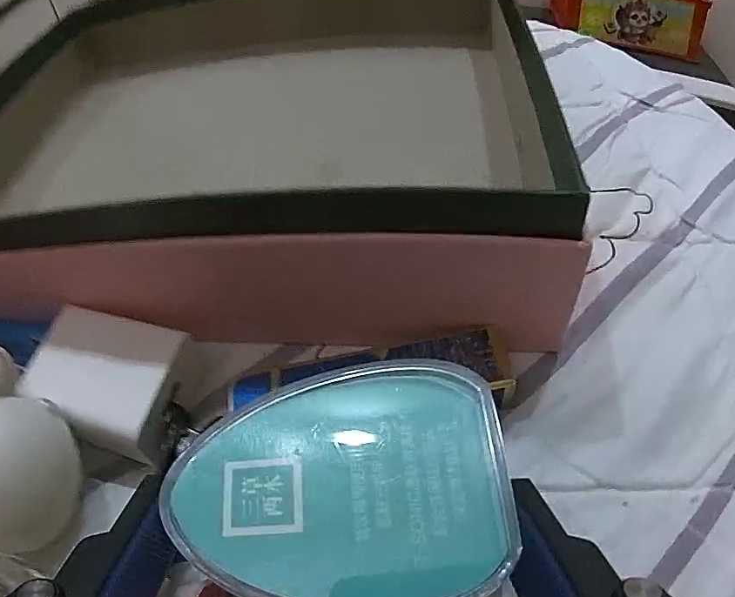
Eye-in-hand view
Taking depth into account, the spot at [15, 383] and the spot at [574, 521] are 6.6 inches apart.
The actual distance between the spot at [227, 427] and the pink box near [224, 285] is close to 2.1 inches.
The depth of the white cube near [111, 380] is 5.6 inches.
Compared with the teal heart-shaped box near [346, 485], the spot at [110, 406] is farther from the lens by 1.7 inches.
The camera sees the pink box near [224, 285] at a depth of 5.9 inches.
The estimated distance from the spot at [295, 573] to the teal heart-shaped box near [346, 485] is 0.8 inches.
